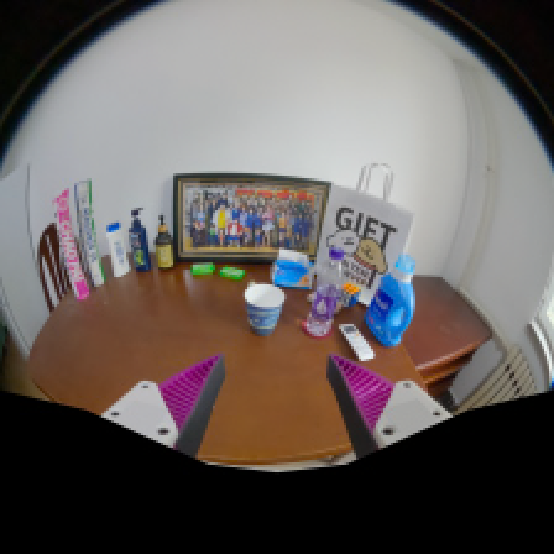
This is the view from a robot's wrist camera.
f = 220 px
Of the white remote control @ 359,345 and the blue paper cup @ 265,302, the white remote control is less tall.
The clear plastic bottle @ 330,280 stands 22.9 cm high.
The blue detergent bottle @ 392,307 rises 22.9 cm from the work surface.
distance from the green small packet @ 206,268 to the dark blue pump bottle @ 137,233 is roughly 29.0 cm
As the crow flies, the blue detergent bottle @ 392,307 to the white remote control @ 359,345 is 12.8 cm.
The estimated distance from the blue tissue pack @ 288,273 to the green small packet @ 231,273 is 19.5 cm.
